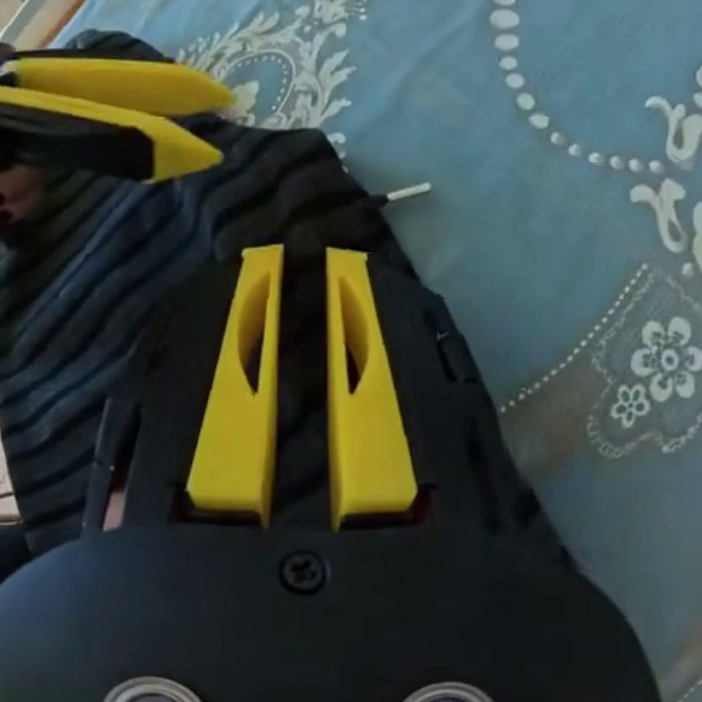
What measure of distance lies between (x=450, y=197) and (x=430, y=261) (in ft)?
0.13

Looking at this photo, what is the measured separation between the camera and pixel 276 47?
275mm

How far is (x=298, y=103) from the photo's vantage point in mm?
260

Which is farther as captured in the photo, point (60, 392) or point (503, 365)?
point (60, 392)

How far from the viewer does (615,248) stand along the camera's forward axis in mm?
182

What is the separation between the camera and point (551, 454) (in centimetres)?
18.8

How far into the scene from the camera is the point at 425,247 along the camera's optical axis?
21.9 cm

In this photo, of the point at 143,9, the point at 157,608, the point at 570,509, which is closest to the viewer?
the point at 157,608

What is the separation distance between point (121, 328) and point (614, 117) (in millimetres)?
355

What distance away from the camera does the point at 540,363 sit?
7.62 inches

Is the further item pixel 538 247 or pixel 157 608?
pixel 538 247

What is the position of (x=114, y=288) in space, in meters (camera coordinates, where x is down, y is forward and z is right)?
(-0.041, 0.265, -0.177)

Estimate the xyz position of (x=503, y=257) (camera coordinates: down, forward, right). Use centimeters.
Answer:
(-4.7, 20.3, 8.3)

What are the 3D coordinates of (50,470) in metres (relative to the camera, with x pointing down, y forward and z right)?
(0.109, 0.264, -0.235)

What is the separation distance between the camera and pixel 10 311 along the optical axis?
11.70 inches

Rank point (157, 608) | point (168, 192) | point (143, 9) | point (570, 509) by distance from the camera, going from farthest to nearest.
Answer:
point (143, 9), point (168, 192), point (570, 509), point (157, 608)

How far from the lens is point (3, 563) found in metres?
0.29

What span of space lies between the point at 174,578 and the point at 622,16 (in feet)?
1.15

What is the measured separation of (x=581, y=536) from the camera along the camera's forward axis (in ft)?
0.58

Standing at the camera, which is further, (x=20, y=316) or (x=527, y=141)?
(x=20, y=316)

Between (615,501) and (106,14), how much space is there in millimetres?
849

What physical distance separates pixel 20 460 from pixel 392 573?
366 millimetres

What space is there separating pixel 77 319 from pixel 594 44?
0.43 metres
